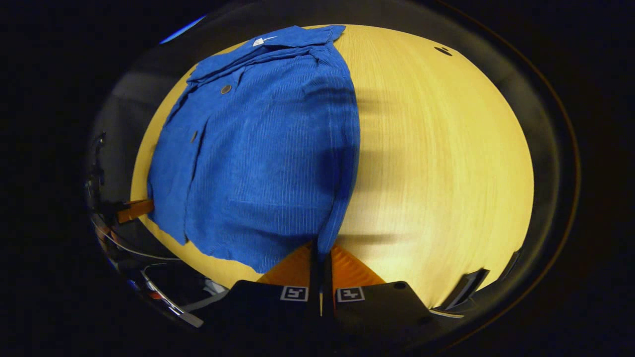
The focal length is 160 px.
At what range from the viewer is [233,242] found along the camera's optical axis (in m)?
0.145

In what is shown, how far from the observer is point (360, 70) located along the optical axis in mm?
166

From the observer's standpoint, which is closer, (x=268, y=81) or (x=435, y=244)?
(x=435, y=244)

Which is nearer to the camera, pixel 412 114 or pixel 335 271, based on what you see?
pixel 335 271

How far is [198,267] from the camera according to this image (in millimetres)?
165

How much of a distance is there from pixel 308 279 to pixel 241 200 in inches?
4.29

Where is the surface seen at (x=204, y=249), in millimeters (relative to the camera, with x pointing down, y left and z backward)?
(99, 150, -150)

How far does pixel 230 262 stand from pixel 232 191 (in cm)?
10.8

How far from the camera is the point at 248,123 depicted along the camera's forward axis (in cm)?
16.0

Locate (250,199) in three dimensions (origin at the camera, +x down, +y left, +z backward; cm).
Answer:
(1.8, 6.6, -14.5)

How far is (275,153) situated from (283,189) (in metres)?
0.040

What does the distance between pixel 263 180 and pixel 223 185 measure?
56mm

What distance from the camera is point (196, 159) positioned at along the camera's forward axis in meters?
0.165

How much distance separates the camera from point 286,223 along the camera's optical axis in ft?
0.450

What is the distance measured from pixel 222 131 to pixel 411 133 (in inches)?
8.56

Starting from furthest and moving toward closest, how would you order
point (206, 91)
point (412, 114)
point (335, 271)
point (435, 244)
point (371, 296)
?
point (206, 91), point (412, 114), point (435, 244), point (335, 271), point (371, 296)

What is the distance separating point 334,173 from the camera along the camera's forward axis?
0.138 metres

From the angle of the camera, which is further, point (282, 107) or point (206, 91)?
point (206, 91)

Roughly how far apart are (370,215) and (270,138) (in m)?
0.128

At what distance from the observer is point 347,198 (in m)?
0.131

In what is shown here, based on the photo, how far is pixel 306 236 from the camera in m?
0.135

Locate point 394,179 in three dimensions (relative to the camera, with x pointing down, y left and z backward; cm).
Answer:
(-0.3, -6.9, -13.3)

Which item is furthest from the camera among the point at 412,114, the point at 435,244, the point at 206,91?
the point at 206,91
